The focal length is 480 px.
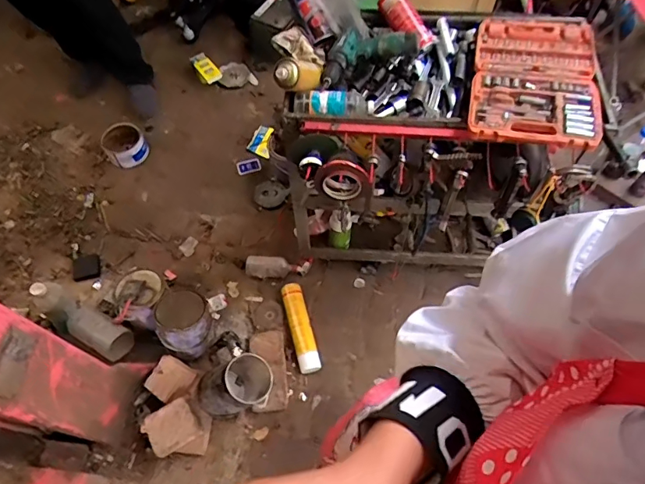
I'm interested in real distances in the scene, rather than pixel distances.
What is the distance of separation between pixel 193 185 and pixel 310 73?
3.107 feet

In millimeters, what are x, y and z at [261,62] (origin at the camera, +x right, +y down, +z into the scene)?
(-246, -724, 1962)

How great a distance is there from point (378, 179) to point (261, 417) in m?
0.771

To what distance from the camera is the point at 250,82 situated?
203.0 cm

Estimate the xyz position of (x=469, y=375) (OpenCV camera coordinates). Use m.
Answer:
(0.102, 0.092, 0.336)

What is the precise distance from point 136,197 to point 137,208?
0.154ft

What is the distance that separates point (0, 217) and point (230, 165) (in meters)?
0.839

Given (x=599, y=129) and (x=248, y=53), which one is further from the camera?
(x=248, y=53)

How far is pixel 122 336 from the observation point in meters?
1.464

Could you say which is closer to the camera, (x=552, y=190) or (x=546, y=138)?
(x=546, y=138)

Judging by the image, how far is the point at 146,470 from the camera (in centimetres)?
135.9

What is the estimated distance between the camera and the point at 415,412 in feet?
1.033

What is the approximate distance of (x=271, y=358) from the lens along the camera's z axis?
146.7cm

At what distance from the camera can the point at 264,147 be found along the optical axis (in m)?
1.851

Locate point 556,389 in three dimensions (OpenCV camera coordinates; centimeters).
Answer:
(13.6, 8.6, 28.3)

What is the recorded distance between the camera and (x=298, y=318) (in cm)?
154.5

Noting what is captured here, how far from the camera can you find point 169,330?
138.6 cm

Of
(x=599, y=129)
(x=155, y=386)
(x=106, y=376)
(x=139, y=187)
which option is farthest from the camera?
(x=139, y=187)

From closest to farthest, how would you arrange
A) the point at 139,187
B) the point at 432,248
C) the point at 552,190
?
the point at 552,190
the point at 432,248
the point at 139,187

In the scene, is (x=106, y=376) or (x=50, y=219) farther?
(x=50, y=219)

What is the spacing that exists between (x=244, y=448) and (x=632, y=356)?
134.9cm

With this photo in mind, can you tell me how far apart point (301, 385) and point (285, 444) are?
173 millimetres

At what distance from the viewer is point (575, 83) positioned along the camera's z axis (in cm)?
98.7
